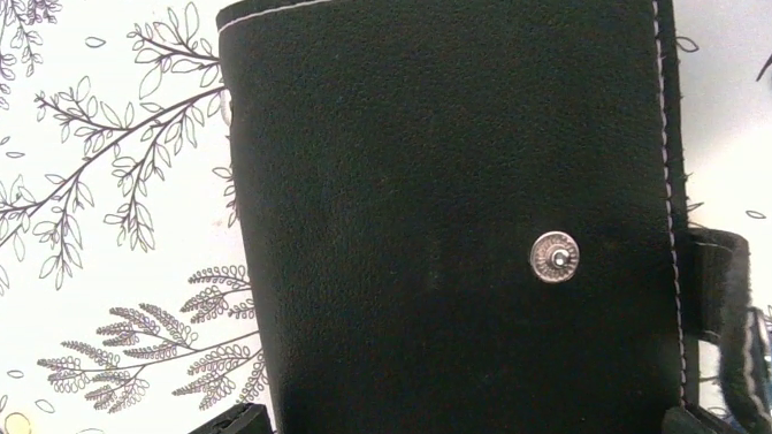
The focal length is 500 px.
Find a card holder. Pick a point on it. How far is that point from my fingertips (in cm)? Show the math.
Where the fingertips would meet: at (469, 432), depth: about 9.5 cm
Card holder: at (456, 141), depth: about 8.3 cm
Ahead = object depth - fingertip depth = 8.3 - 9.5 = -1.2 cm
Right of the fingertips: about -0.2 cm
Down from the fingertips: about -5.3 cm
Straight-line distance = sqrt(ahead^2 + right^2 + down^2) = sqrt((-1.2)^2 + (-0.2)^2 + (-5.3)^2) = 5.4 cm
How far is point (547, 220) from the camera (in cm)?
8.4
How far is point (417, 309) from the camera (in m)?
0.087
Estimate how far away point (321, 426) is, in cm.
9.2
